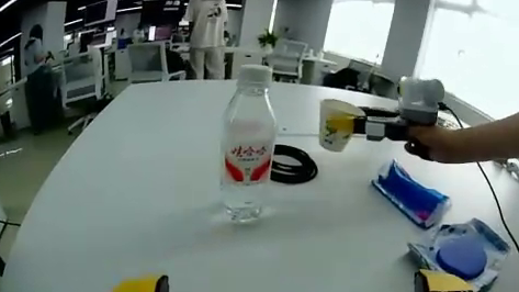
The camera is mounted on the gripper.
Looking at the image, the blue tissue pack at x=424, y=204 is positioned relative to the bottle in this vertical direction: down.
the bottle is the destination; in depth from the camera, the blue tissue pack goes closer
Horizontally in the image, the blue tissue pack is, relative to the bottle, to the right.
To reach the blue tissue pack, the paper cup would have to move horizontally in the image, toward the right.
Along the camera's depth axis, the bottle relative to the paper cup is closer.
